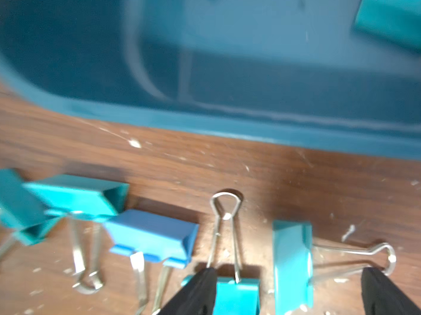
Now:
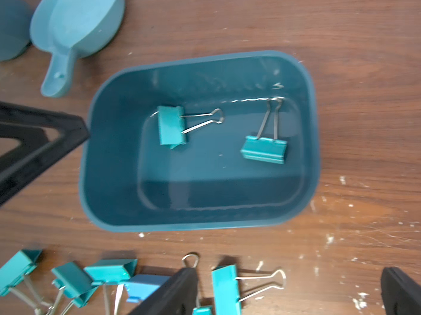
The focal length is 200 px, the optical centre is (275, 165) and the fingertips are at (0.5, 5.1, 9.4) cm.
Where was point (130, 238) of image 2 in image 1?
[114, 146]
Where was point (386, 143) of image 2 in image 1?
out of view
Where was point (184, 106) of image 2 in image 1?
out of view
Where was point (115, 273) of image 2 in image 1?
[89, 202]
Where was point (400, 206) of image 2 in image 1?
out of view
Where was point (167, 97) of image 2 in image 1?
out of view
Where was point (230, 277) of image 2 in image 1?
[300, 245]
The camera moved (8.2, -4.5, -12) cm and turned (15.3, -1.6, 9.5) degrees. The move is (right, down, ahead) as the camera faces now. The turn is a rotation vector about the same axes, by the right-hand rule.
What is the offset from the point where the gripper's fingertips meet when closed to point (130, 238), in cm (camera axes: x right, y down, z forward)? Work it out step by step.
Same point in image 1: (114, 146)
Lens distortion: small, but non-square pixels can throw off triangulation
Depth ≈ 26.3 cm
Right of the camera ≈ -19.0 cm
Down from the camera ≈ 9.0 cm
From the fingertips = (right, down, depth) - fingertips = (-19.0, 9.0, 26.3) - (0.5, 5.1, 9.4) = (-19.5, 3.9, 16.9) cm
Would closing now pinch that exact spot? no
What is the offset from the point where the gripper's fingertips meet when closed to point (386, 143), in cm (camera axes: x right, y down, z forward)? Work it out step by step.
Same point in image 1: out of view, so can't triangulate
Depth ≈ 25.4 cm
Right of the camera = (x - centre x) · depth / focal length = (386 - 275) · 25.4 / 200 = 14.1 cm
Down from the camera = (y - centre y) · depth / focal length = (143 - 165) · 25.4 / 200 = -2.8 cm
From the fingertips = (right, down, depth) - fingertips = (14.1, -2.8, 25.4) - (0.5, 5.1, 9.4) = (13.6, -7.9, 16.0) cm
Would closing now pinch that exact spot? no
